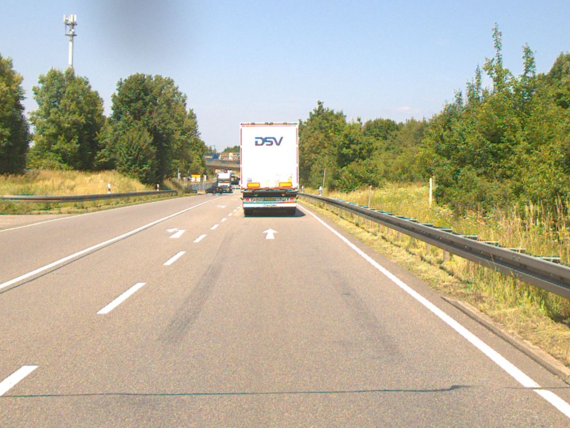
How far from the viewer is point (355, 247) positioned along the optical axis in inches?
798

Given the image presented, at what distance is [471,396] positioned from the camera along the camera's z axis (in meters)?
6.39

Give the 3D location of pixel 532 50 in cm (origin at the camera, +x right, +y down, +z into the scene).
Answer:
(754, -475, 2617)

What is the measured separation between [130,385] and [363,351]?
237 cm

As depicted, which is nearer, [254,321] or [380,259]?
[254,321]

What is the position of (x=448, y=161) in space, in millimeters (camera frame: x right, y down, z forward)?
(6324, -1936, 33498)

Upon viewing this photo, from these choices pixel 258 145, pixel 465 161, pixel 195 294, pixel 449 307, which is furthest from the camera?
pixel 258 145

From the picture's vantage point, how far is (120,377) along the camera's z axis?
688 centimetres

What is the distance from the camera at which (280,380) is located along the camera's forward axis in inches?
262

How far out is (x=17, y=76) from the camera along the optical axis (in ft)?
260

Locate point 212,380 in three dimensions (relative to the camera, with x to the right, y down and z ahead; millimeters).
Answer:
(-558, 1220, 6738)

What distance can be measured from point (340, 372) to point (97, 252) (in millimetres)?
12013

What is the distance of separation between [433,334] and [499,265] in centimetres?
275

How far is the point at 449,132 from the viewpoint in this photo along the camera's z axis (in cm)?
3399

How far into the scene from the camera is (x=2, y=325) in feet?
30.0

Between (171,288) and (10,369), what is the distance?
17.8ft

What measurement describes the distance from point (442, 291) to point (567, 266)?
405 cm

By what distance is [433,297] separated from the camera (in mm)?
11724

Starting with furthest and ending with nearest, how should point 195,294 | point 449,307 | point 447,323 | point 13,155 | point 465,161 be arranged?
point 13,155, point 465,161, point 195,294, point 449,307, point 447,323

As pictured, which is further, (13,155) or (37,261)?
(13,155)

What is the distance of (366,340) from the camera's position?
844 centimetres

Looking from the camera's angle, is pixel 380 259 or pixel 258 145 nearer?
pixel 380 259

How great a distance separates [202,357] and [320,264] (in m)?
8.64
